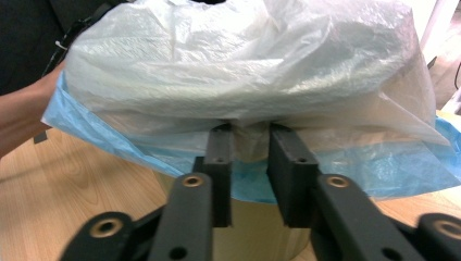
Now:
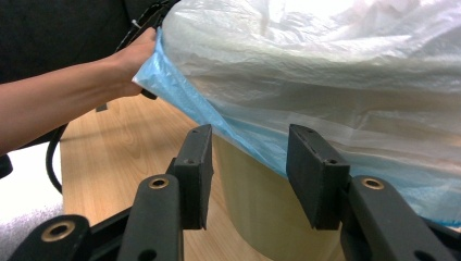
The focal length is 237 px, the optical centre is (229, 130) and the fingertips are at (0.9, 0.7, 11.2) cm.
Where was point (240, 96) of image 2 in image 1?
[143, 127]
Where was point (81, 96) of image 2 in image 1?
[3, 131]
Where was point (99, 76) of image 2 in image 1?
[22, 108]
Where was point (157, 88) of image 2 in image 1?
[64, 125]
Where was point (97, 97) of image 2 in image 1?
[25, 130]
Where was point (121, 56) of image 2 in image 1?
[45, 83]
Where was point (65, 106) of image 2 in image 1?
out of view
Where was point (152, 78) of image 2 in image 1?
[58, 116]
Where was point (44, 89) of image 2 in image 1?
out of view
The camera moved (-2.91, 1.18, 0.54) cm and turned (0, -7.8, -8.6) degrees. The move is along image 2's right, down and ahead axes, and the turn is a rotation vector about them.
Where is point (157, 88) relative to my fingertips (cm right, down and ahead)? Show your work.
Match in image 1: (64, 125)
Lens distortion: small
Without the rotation = (64, 125) rotated by (0, 7.8, 8.6) degrees = (110, 105)
Disparity in x = 110 - 157 = -47 px
Pixels from centre = 110 - 229 = -119 px
Depth = (focal length × move right - pixels from centre × move ahead) / disparity = (237 × (-2.91) - (-119) × 0.54) / (-47) = (-689.67 - (-64.26)) / (-47) = -625.41 / (-47) = 13.3 cm
Right of the camera = (x - centre x) × depth / focal length = (157 - 229) × 13.3 / 237 = -4.0 cm
Down from the camera = (y - centre y) × depth / focal length = (88 - 130) × 13.3 / 237 = -2.4 cm
Offset = (right, down, depth) - fingertips = (-4.0, -2.4, 13.3) - (0.9, 0.7, 11.2) = (-4.9, -3.1, 2.1) cm
Between the fingers? no
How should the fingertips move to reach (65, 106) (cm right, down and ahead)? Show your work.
Match in image 1: out of view, so can't triangulate
Depth by eye ≈ 27.1 cm
Right of the camera ≈ -18.9 cm
Down from the camera ≈ -2.8 cm
Offset = (right, down, depth) - fingertips = (-18.9, -2.8, 27.1) - (0.9, 0.7, 11.2) = (-19.8, -3.5, 15.9) cm
Between the fingers? no
